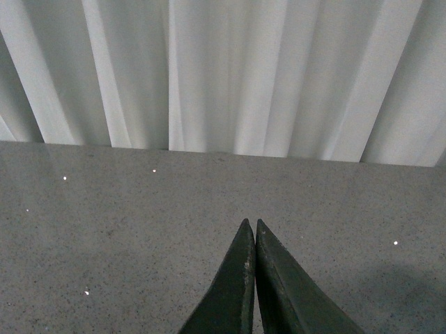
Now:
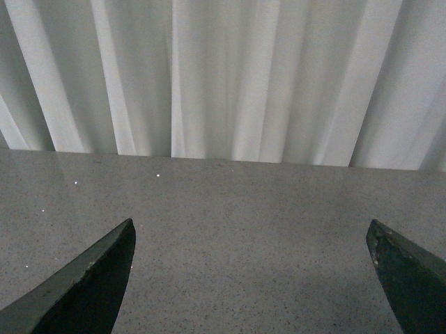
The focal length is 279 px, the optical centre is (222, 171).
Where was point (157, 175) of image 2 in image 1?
[153, 171]
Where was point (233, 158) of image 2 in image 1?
[236, 152]
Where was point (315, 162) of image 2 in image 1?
[324, 157]
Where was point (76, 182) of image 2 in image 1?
[65, 178]
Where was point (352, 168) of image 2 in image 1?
[364, 163]
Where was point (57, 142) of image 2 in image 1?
[46, 134]
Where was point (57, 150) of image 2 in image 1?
[46, 142]
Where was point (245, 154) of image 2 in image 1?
[249, 148]
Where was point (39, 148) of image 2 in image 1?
[26, 139]
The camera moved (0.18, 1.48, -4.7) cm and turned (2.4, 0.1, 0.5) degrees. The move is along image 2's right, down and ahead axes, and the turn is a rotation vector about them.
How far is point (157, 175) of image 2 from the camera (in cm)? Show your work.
Same point in image 1: (153, 171)
Lens distortion: small
Without the rotation = (153, 171) rotated by (-2.4, -0.1, -0.5) degrees = (152, 183)
Disparity in y = 183 − 175 = 8 px, too small to triangulate
Depth ≈ 62.1 cm
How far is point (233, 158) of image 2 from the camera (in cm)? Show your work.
Same point in image 1: (236, 152)
Lens distortion: small
Without the rotation = (236, 152) rotated by (-2.4, -0.1, -0.5) degrees = (235, 164)
Disparity in y = 164 − 158 = 6 px, too small to triangulate
Depth ≈ 68.9 cm
